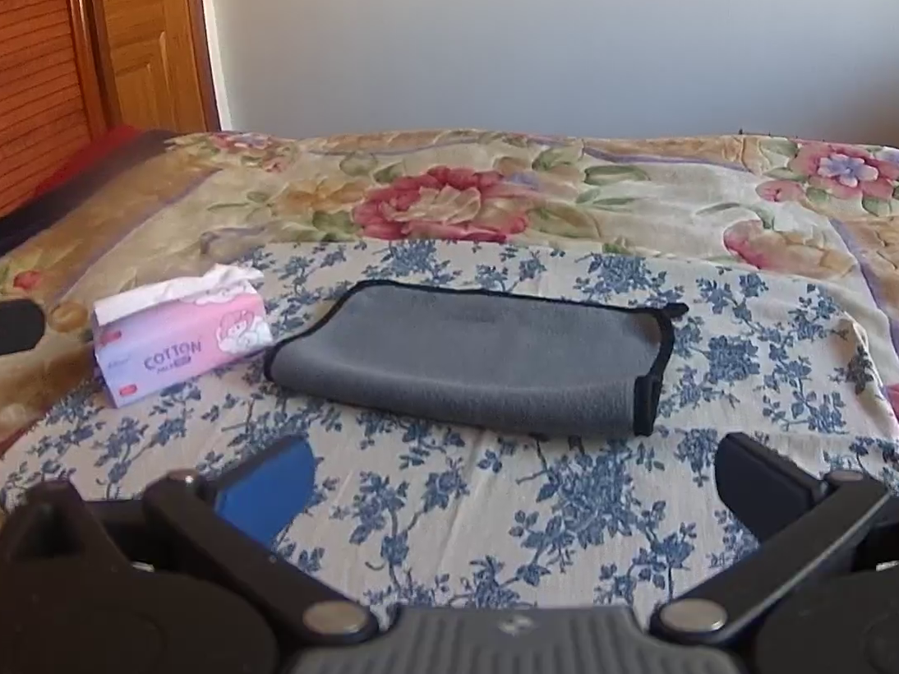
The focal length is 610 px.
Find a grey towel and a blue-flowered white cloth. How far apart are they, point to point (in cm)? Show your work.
Grey towel: at (489, 359), depth ~ 46.9 cm
Blue-flowered white cloth: at (421, 511), depth ~ 34.4 cm
Offset in the image plane ~ 8.7 cm
Depth offset = 46.9 - 34.4 = 12.5 cm
Distance = sqrt(offset in the image plane**2 + depth offset**2) = sqrt(8.7**2 + 12.5**2) = 15.2 cm
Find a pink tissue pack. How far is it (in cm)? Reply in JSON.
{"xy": [160, 333], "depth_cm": 42.7}
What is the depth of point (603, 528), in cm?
33.0
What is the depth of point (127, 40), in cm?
144.5
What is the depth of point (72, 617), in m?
0.05
